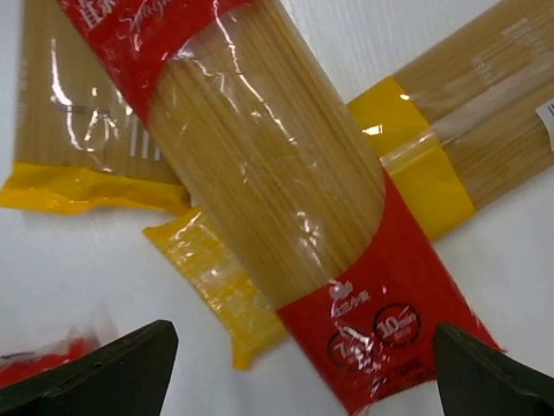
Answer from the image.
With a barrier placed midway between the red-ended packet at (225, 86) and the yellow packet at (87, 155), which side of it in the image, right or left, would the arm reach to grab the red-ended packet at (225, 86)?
Right.

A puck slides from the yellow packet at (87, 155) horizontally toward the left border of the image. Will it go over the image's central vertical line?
No.

